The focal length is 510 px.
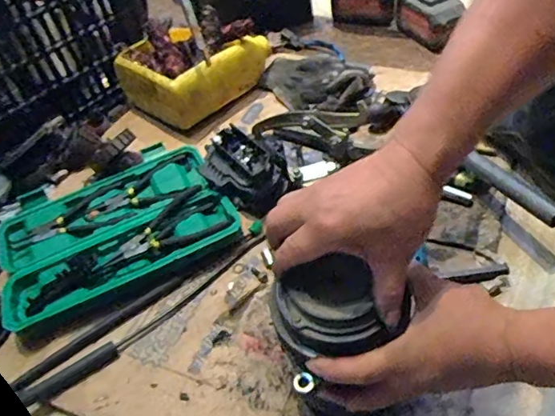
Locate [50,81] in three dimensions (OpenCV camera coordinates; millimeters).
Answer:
(-378, -212, 869)

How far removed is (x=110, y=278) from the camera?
2.064 feet

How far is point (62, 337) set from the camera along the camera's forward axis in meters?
0.603

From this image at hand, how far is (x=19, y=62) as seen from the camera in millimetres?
822

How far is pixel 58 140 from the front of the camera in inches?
32.02

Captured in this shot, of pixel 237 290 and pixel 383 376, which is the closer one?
pixel 383 376

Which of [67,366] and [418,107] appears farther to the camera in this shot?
[67,366]

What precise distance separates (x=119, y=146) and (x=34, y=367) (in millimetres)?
322

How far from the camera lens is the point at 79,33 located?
2.862 feet

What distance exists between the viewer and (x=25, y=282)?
659 millimetres

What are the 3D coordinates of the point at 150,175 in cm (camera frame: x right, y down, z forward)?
(-18.4, -4.7, 75.4)

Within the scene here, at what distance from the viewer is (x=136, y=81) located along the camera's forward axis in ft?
2.725

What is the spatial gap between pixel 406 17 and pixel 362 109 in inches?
16.20

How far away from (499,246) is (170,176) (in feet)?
1.512

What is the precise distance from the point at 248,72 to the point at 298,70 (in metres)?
0.088

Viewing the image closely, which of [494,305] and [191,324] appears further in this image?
[191,324]

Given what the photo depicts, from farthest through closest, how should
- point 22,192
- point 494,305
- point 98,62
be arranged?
1. point 98,62
2. point 22,192
3. point 494,305

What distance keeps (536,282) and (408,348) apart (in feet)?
0.961

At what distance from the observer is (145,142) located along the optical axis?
893mm

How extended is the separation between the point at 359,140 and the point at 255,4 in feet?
1.399

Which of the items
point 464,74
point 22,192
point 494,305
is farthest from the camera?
point 22,192

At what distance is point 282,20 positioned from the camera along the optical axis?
106.1 centimetres

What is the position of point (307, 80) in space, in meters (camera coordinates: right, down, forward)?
(0.052, -0.221, 0.877)
